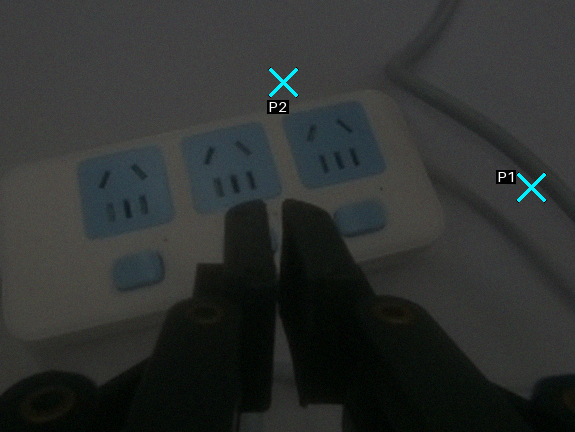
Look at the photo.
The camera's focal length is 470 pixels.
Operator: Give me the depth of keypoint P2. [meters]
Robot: 0.231 m
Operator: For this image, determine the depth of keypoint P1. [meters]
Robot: 0.224 m
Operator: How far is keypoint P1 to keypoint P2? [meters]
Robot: 0.124 m
